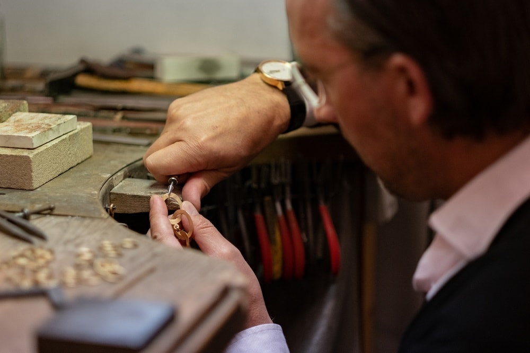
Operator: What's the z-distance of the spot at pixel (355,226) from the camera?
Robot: 85.0 centimetres
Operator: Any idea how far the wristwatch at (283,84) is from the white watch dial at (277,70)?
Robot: 2.1 centimetres
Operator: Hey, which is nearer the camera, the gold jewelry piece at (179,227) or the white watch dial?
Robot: the gold jewelry piece
